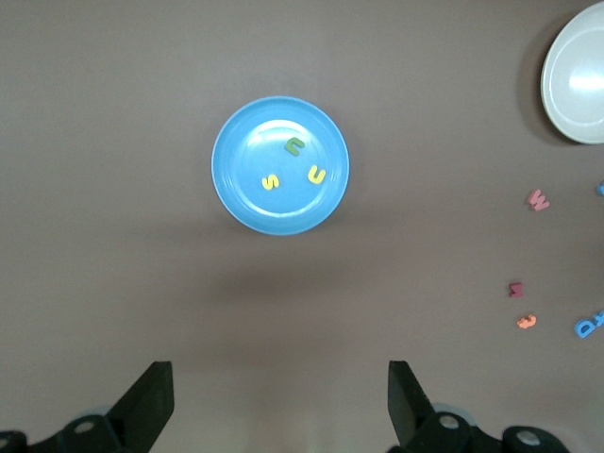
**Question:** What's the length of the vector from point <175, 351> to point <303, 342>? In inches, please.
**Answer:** 8.4 in

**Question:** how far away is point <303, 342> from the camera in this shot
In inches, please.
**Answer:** 24.3 in

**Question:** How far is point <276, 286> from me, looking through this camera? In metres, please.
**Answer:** 0.591 m

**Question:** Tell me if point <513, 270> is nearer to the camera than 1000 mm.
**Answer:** yes

